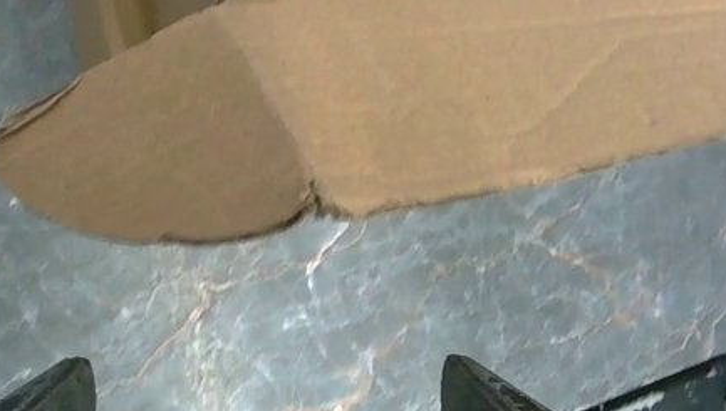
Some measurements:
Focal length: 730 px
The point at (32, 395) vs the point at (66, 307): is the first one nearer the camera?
Yes
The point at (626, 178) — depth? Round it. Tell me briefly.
Estimated at 41 cm.
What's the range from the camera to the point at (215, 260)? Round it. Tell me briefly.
I'd say 29 cm.
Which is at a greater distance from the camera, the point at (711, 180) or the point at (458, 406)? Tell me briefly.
The point at (711, 180) is further.
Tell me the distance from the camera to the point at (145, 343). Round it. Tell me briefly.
27 cm.
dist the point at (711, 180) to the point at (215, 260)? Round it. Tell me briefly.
30 cm
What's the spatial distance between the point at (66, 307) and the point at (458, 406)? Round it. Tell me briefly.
Around 18 cm, point to point.
